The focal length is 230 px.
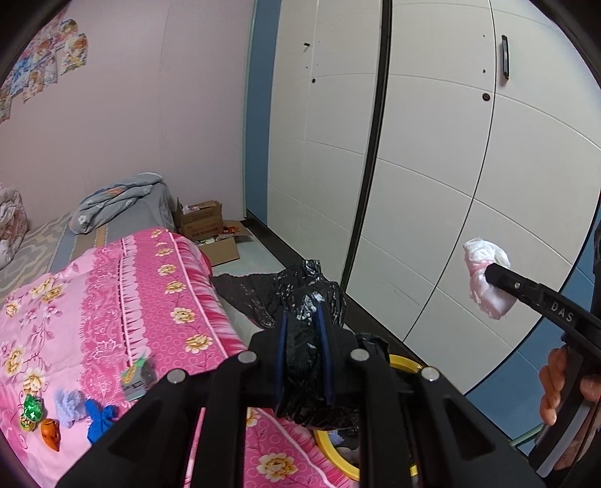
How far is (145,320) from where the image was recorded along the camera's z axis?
39.5 centimetres

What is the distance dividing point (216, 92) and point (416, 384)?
1736 millimetres

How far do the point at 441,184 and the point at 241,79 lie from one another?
1.487m

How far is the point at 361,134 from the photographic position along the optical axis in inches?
28.78

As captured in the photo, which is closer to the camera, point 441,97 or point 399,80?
point 441,97

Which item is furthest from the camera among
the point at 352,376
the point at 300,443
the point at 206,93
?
the point at 206,93

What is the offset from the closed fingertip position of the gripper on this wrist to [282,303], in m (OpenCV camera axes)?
(-0.012, -0.002, 0.022)

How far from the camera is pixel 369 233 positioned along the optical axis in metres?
0.857

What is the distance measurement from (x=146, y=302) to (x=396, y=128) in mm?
857

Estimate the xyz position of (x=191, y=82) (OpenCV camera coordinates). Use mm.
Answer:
(-712, -1137, 1065)

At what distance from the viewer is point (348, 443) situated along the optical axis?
43.8 centimetres

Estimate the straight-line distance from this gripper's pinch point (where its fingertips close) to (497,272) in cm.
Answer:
18.1

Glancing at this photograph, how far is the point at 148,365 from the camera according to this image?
0.289 meters

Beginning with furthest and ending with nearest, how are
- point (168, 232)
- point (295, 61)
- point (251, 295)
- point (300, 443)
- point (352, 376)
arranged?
1. point (295, 61)
2. point (168, 232)
3. point (300, 443)
4. point (251, 295)
5. point (352, 376)

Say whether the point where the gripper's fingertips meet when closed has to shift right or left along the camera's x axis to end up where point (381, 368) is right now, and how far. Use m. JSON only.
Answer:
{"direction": "right", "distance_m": 0.027}

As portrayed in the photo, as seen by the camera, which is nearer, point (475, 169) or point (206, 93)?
point (475, 169)

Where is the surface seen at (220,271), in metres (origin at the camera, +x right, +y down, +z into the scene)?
(-0.521, 0.103, 1.444)

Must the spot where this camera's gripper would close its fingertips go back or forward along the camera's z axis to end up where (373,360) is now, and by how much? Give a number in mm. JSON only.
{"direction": "back", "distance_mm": 59}

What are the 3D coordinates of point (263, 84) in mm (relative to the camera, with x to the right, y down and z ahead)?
(-226, -1047, 1114)

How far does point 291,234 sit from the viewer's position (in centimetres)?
133.6

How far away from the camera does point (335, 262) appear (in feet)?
3.530

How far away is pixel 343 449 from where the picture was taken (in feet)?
1.340

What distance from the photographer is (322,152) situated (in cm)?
92.7

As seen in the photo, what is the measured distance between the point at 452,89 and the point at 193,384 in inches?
30.03

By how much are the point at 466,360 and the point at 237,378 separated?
86.3 centimetres

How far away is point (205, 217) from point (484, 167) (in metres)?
1.452

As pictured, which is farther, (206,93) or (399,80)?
(206,93)
